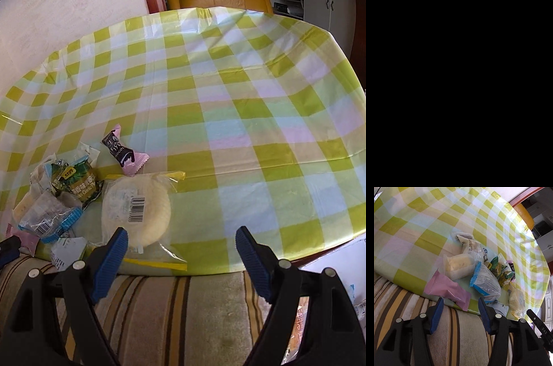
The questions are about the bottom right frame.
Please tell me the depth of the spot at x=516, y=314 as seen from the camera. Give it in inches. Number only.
7.3
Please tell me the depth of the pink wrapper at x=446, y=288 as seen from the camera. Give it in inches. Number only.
4.5
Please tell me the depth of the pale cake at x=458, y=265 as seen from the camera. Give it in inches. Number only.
5.6
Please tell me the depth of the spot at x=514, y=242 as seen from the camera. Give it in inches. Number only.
16.9
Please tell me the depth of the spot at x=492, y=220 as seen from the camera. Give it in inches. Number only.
14.3
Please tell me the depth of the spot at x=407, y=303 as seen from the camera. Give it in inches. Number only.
3.7
